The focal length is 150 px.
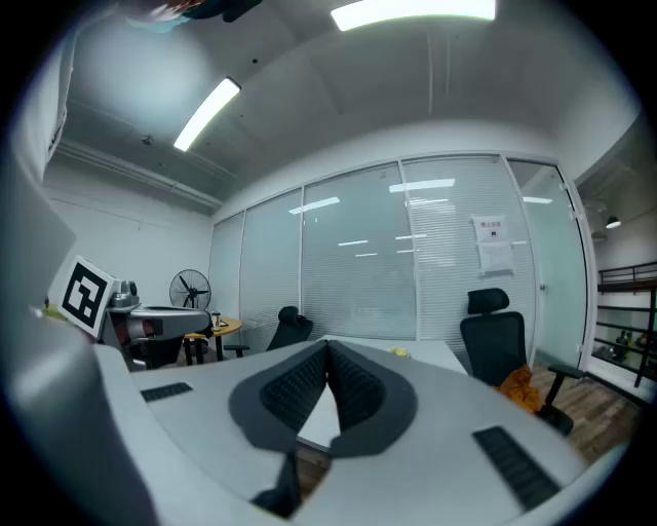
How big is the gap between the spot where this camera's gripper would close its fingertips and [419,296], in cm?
124.0

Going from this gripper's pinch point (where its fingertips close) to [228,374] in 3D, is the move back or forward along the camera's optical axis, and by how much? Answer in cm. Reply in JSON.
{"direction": "back", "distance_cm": 4.7}

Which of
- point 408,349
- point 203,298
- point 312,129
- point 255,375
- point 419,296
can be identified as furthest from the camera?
point 203,298

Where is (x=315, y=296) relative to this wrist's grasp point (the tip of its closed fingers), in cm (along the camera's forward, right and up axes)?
(137.7, -13.6, -28.1)

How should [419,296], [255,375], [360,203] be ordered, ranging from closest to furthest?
1. [255,375]
2. [419,296]
3. [360,203]

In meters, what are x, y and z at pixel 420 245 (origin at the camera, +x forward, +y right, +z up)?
(1.156, 0.734, 0.140)

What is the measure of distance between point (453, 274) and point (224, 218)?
3.377 meters

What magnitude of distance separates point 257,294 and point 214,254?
152.1 centimetres

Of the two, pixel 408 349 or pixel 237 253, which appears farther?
pixel 237 253

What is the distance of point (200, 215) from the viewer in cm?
258.5

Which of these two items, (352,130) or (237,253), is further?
(237,253)

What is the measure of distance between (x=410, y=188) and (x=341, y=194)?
676 millimetres

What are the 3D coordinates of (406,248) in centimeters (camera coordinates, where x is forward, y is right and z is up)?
(120.2, 62.5, 11.7)

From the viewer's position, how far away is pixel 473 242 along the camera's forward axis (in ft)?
3.186

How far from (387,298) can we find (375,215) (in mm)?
742

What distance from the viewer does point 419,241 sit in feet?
3.814

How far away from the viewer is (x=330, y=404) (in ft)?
1.547

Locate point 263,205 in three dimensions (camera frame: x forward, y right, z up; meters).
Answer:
(2.034, -0.954, 0.801)

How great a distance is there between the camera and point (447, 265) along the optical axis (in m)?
1.047

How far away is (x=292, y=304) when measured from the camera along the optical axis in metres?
1.584

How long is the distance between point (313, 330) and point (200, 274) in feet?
7.220

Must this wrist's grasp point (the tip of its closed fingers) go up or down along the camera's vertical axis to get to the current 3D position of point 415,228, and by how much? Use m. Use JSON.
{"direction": "up", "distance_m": 0.335}

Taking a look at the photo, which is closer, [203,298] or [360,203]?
[360,203]

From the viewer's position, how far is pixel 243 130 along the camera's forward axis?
1.992 metres

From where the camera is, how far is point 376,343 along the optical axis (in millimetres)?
1102

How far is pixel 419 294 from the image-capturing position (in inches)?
43.55

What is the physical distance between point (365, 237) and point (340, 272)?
1.290 ft
